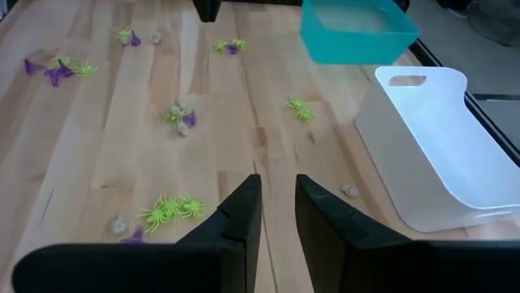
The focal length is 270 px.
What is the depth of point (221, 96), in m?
0.38
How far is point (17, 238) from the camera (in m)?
0.23
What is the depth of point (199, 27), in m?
0.48
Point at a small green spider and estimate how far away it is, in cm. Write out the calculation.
Position in the image: (192, 204)
Edge pixels: (182, 206), (202, 206)
Apparent size = 202 - 182 = 20 px
Actual size: about 2.0 cm
Distance = focal length * actual size / apparent size = 270 * 2.0 / 20 = 27.0 cm
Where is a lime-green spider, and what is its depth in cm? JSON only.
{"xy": [237, 41], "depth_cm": 46.0}
